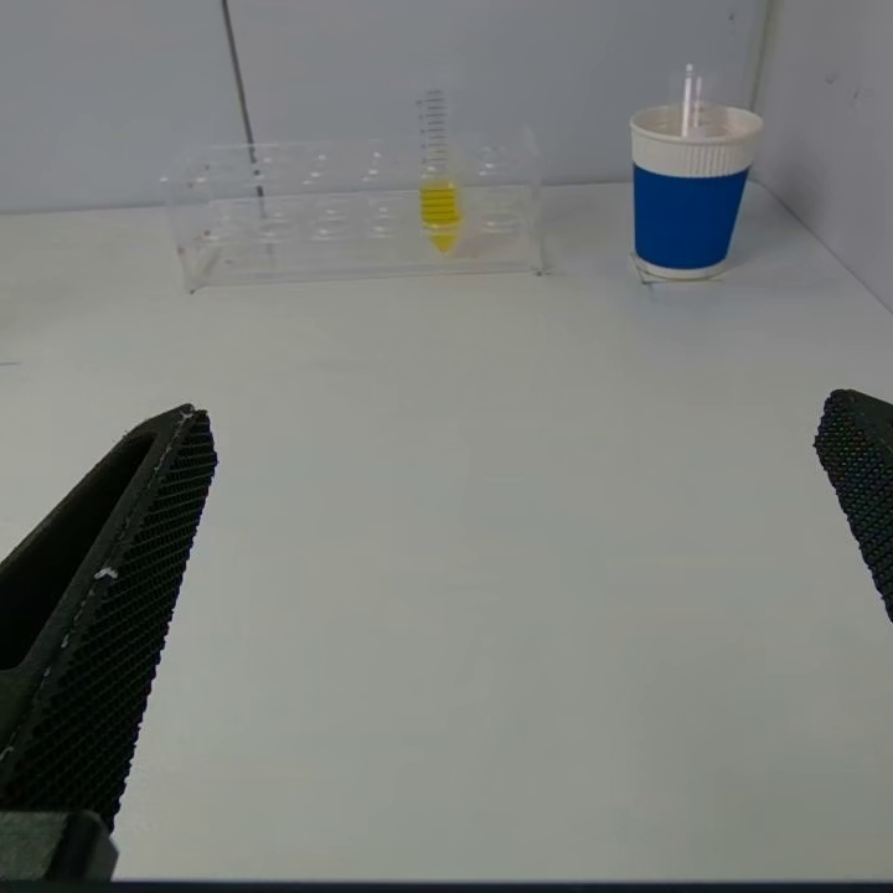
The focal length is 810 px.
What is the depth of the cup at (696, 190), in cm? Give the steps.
Real span: about 10.1 cm
Edges: (696, 114), (696, 278)
Apparent span = 278 - 114 = 164 px
Distance from the camera = focal length * real span / apparent span = 810 * 10.1 / 164 = 49.9 cm
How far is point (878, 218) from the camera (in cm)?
47.9
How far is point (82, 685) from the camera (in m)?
0.08
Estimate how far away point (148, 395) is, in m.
0.43
